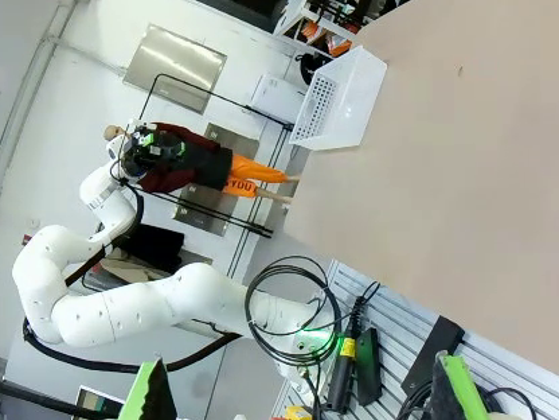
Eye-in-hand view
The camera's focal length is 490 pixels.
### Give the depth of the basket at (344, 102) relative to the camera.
3.2 ft

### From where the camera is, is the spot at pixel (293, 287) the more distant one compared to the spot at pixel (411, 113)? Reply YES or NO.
YES

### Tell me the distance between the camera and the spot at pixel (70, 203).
13.7 ft

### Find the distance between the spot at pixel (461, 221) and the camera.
1.9 ft

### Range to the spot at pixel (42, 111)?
13.3 ft

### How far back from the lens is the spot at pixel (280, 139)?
14.9 ft

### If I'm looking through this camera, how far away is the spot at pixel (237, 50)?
14.5 ft

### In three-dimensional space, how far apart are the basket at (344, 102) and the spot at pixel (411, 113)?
0.6 ft

